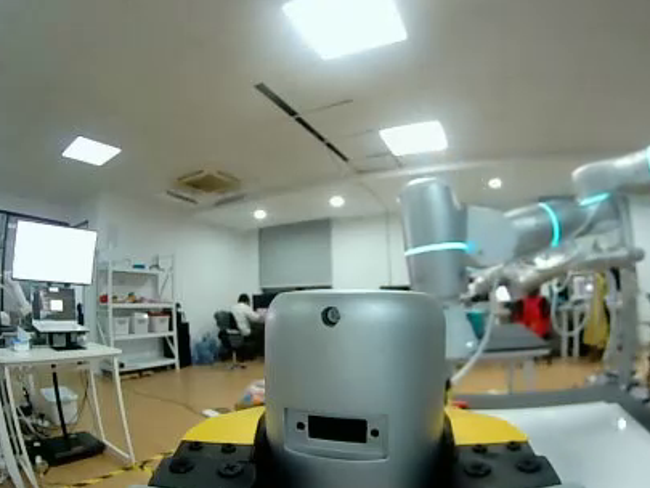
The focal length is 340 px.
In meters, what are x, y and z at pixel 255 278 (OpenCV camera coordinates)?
(-1.283, 0.627, 6.198)

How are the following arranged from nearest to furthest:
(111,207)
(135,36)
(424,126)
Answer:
1. (135,36)
2. (424,126)
3. (111,207)

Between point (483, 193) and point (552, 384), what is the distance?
9.697ft

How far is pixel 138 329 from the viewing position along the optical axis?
4100mm

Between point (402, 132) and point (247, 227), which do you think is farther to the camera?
point (247, 227)

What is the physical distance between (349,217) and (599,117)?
3.978 meters

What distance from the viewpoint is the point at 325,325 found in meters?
0.077

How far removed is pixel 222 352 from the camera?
5.307 meters

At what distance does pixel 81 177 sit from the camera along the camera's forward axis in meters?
3.633

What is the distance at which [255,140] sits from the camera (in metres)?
3.334

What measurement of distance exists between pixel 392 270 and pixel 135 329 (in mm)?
3887

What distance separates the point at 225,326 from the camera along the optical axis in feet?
17.427

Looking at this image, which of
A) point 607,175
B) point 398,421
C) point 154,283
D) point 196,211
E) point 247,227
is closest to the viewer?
point 398,421

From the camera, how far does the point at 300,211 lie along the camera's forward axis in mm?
5419

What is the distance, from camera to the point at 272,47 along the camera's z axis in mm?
2015

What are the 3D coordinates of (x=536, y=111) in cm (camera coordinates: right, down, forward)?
(193.5, -128.9, 256.5)

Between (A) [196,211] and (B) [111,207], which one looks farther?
(A) [196,211]

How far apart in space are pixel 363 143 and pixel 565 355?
3.834 metres

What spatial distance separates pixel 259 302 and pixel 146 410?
3.356 m

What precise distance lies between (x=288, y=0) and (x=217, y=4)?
0.417 m

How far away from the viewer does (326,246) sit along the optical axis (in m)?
5.574

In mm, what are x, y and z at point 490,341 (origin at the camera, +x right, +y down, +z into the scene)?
(903, 531, 1658)

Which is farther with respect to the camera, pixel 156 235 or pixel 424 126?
pixel 156 235
